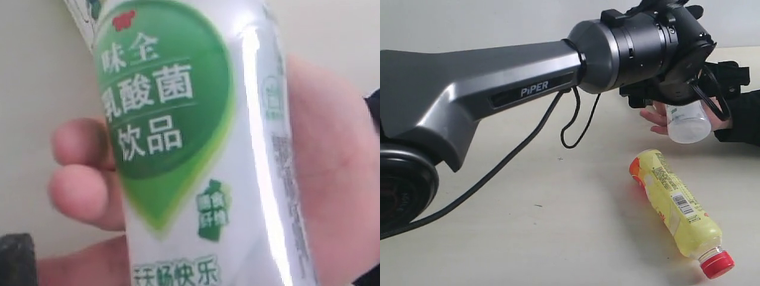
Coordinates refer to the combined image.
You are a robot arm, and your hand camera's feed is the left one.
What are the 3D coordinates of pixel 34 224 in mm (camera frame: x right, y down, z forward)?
(-75, 39, 245)

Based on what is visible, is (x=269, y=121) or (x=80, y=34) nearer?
(x=269, y=121)

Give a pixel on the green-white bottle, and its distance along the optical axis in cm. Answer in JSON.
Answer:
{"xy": [190, 176], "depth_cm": 12.0}

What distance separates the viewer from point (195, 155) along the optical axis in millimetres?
120

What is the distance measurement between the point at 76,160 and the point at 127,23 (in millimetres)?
45

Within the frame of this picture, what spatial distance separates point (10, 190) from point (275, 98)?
164mm

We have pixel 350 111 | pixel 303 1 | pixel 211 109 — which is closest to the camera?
pixel 211 109

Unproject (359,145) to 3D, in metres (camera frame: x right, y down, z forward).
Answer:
(0.060, 0.001, 0.170)

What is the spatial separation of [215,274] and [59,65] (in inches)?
7.42

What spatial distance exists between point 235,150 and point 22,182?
6.31 inches

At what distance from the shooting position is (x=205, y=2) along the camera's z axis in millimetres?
126

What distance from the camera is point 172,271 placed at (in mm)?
119

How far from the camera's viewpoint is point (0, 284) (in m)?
0.103

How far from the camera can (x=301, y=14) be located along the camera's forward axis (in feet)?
1.079

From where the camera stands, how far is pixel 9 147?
252mm

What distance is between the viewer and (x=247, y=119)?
122 millimetres

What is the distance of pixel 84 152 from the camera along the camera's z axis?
15.0 centimetres
